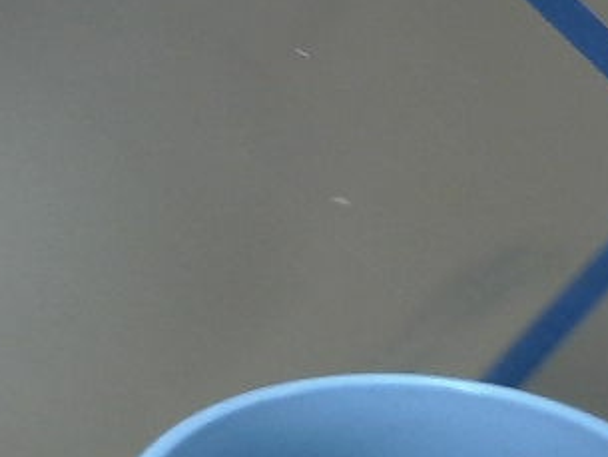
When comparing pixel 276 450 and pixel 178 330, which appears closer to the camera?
pixel 276 450

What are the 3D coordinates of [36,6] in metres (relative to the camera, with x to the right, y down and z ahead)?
(-0.072, -0.060, 0.251)

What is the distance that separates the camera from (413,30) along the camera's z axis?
25.2cm

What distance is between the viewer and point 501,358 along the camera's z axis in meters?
0.26

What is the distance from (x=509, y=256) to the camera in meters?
0.26

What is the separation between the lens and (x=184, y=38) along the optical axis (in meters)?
0.25

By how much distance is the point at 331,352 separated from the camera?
258 millimetres

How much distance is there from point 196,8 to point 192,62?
0.01 meters

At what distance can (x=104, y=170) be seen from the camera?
0.25 m

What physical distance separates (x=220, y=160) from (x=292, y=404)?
0.398 feet

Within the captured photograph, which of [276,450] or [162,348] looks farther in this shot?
[162,348]

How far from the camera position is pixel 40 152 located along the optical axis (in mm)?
254

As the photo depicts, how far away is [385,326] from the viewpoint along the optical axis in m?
0.26

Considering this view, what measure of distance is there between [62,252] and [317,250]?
0.07m

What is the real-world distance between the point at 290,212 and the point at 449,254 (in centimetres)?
4.6

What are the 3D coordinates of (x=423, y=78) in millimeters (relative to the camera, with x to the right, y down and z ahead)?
(33, -41, 253)

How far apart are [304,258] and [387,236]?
24mm

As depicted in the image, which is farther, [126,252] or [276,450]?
[126,252]

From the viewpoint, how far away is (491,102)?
254 millimetres

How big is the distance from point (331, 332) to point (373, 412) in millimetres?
112

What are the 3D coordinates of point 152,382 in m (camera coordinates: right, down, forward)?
(-0.042, 0.043, 0.258)
